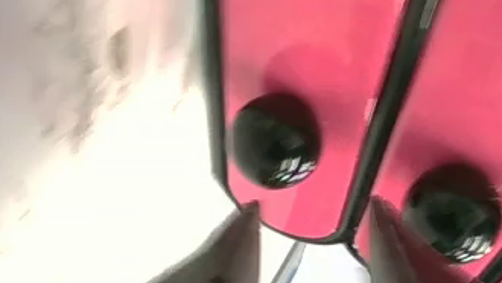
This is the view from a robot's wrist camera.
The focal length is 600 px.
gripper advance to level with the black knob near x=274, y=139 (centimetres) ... 3.4
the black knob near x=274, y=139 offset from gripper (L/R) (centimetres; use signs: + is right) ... -1.2
